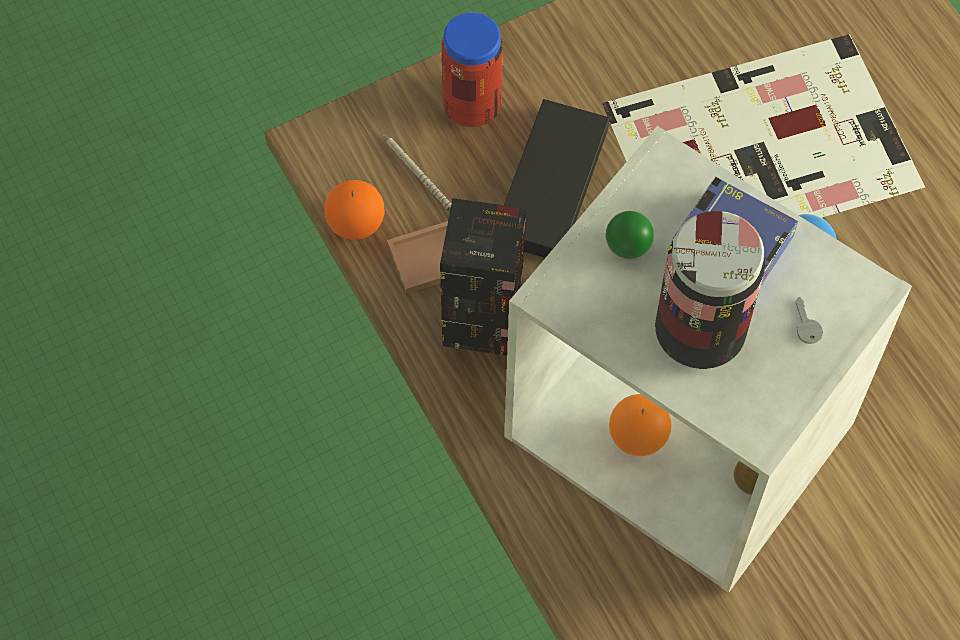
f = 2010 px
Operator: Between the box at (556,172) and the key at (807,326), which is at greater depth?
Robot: The more distant is the box.
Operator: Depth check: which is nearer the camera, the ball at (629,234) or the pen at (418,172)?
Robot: The ball, by the look of it.
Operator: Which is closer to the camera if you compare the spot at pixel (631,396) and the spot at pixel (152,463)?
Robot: That's the spot at pixel (631,396).
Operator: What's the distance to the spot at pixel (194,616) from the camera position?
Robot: I'd say 2.93 m.
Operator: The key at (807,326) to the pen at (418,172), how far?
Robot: I get 0.57 m.
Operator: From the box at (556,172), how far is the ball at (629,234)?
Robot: About 0.41 m.
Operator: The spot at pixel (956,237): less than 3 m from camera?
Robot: Yep
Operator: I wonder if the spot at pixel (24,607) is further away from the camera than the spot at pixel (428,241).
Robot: Yep
